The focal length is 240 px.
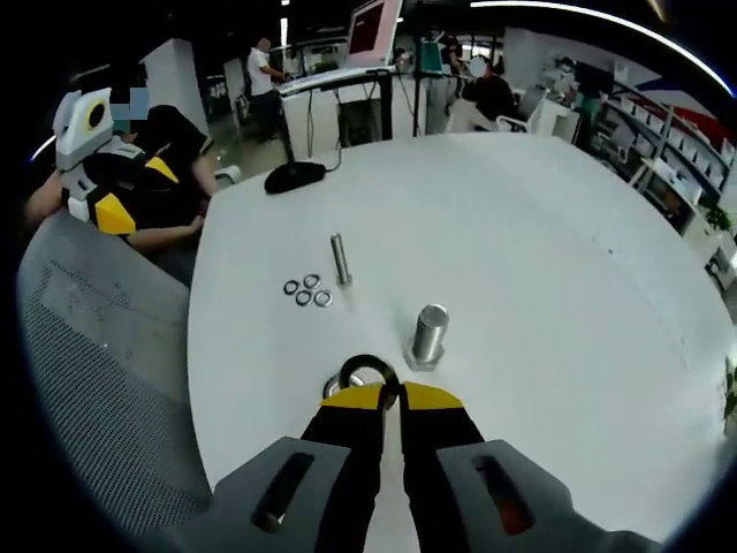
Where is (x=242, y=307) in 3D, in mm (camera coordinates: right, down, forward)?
(-157, 35, 233)

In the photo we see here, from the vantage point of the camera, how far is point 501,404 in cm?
16.2

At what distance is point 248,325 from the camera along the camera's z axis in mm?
218

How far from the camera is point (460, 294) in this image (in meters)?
0.236

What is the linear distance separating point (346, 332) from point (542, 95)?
8.373 feet

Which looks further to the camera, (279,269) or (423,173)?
(423,173)

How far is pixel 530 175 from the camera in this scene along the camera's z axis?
16.44 inches

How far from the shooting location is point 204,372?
0.180 metres

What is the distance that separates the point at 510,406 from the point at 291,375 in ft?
0.614

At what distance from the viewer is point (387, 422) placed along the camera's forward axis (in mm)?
161

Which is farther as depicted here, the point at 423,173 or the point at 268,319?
the point at 423,173

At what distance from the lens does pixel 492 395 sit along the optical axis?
6.64 inches

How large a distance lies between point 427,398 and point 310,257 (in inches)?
8.89

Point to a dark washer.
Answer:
[369, 373]

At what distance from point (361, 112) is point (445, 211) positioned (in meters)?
2.147

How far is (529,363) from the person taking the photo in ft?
0.600

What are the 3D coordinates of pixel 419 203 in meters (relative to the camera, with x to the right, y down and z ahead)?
(0.050, -0.105, 0.341)

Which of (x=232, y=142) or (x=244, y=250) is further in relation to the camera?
(x=232, y=142)
